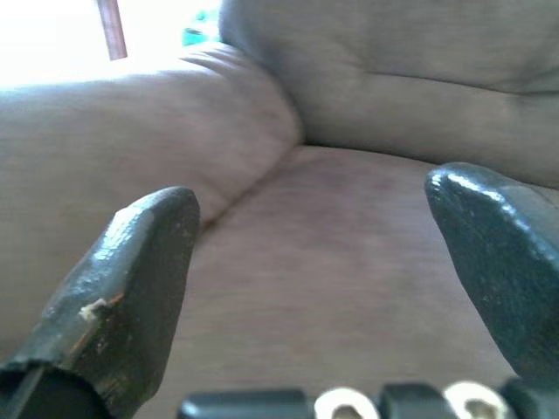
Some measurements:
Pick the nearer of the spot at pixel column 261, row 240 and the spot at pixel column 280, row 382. spot at pixel column 280, row 382
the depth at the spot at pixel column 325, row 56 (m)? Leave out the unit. 0.551
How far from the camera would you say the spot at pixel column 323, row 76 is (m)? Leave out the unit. 0.558
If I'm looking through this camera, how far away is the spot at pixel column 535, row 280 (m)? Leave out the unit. 0.061
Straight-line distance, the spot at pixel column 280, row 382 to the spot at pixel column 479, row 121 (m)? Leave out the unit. 0.468
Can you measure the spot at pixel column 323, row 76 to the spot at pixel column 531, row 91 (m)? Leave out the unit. 0.301
